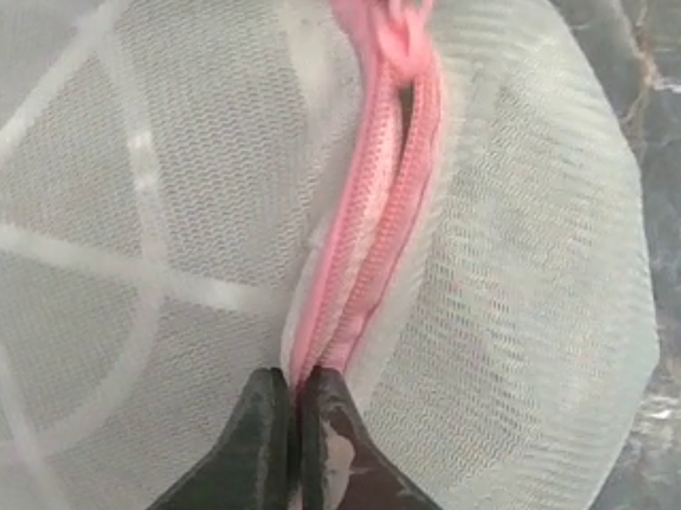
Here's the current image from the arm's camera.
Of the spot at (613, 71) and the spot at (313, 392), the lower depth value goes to the spot at (313, 392).
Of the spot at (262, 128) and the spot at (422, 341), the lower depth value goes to the spot at (262, 128).
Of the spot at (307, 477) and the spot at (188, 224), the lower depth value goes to the spot at (307, 477).
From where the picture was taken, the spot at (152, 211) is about 149mm away.
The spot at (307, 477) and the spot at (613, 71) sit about 164mm from each other.
